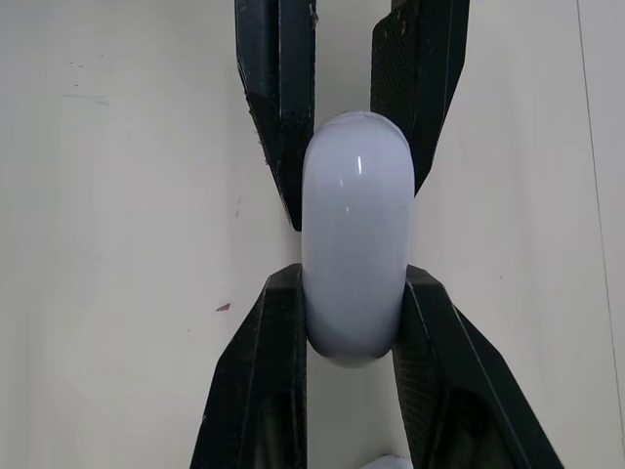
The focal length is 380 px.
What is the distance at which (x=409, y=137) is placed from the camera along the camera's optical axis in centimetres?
8.6

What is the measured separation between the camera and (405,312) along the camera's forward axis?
0.076 meters

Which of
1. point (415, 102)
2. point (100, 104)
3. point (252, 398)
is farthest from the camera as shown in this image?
point (100, 104)

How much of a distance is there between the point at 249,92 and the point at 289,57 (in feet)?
0.035

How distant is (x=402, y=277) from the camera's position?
7.5 cm

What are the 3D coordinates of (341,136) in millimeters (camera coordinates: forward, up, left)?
(71, 19, -5)

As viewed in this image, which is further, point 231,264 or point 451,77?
point 231,264

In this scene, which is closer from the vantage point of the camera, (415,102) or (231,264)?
(415,102)

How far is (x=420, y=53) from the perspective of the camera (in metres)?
0.081

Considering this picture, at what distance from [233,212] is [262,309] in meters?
0.122

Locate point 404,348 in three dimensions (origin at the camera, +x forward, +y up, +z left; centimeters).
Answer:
(7.5, -2.2, -1.8)

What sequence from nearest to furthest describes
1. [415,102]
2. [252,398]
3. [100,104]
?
[252,398] < [415,102] < [100,104]

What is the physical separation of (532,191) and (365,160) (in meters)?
0.204

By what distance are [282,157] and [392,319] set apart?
40 millimetres

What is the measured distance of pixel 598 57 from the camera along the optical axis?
254 millimetres

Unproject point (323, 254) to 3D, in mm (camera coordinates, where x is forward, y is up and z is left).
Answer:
(71, -3, -2)

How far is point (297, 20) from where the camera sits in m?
0.074

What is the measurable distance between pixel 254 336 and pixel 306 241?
2.0cm

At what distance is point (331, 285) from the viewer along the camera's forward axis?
72 mm

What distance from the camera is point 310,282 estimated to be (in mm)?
75

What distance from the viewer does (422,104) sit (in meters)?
0.084
